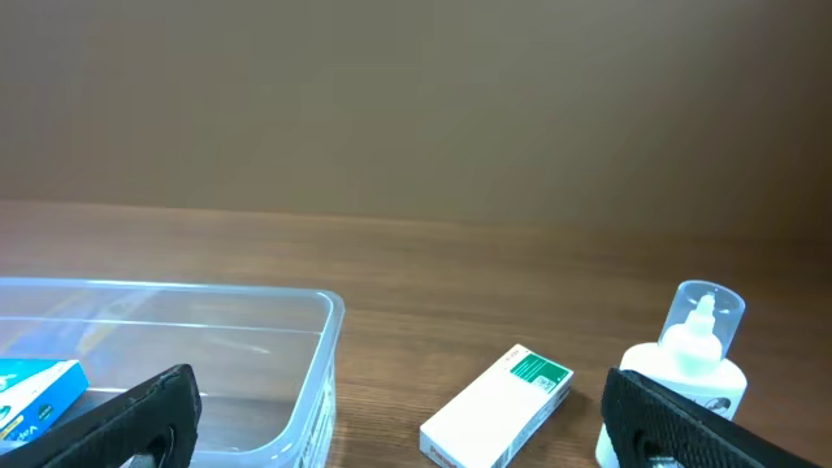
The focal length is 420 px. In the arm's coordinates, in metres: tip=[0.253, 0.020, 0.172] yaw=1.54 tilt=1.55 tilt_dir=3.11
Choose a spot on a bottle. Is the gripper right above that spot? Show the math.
Bottle: pixel (683, 362)
Going straight down, the gripper lands: below the picture
Error right in the picture: about 0.145 m
Error up in the picture: about 0.102 m
Picture right, in the arm's axes = (cos(yaw), sin(yaw)) = (cos(1.54), sin(1.54)) = (0.031, 1.000)
Picture up, in the arm's axes = (-sin(yaw), cos(yaw)) = (-1.000, 0.031)
Move = error right * picture right + error up * picture up = 0.145 * (0.031, 1.000) + 0.102 * (-1.000, 0.031) = (-0.098, 0.148) m
Target = tip + move = (0.253, 0.020) + (-0.098, 0.148) = (0.155, 0.168) m
Length of the move = sqrt((-0.098)^2 + 0.148^2) = 0.178 m
Lined up (within 0.02 m)? 0.178 >= 0.02, so no
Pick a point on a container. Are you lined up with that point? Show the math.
Container: pixel (252, 333)
Going straight down, the gripper lands: below the picture
Error right in the picture: about -0.114 m
Error up in the picture: about 0.172 m
Picture right, in the arm's axes = (cos(yaw), sin(yaw)) = (cos(1.54), sin(1.54)) = (0.031, 1.000)
Picture up, in the arm's axes = (-sin(yaw), cos(yaw)) = (-1.000, 0.031)
Move = error right * picture right + error up * picture up = -0.114 * (0.031, 1.000) + 0.172 * (-1.000, 0.031) = (-0.176, -0.109) m
Target = tip + move = (0.253, 0.020) + (-0.176, -0.109) = (0.077, -0.089) m
Length of the move = sqrt((-0.176)^2 + (-0.109)^2) = 0.207 m
Lined up (within 0.02 m)? 0.207 >= 0.02, so no
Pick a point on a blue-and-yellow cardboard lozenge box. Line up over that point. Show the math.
Blue-and-yellow cardboard lozenge box: pixel (44, 384)
Going straight down, the gripper lands: below the picture
Error right in the picture: about -0.254 m
Error up in the picture: about 0.143 m
Picture right, in the arm's axes = (cos(yaw), sin(yaw)) = (cos(1.54), sin(1.54)) = (0.031, 1.000)
Picture up, in the arm's axes = (-sin(yaw), cos(yaw)) = (-1.000, 0.031)
Move = error right * picture right + error up * picture up = -0.254 * (0.031, 1.000) + 0.143 * (-1.000, 0.031) = (-0.151, -0.250) m
Target = tip + move = (0.253, 0.020) + (-0.151, -0.250) = (0.102, -0.230) m
Length of the move = sqrt((-0.151)^2 + (-0.250)^2) = 0.292 m
Already lined up (within 0.02 m)? 0.292 >= 0.02, so no
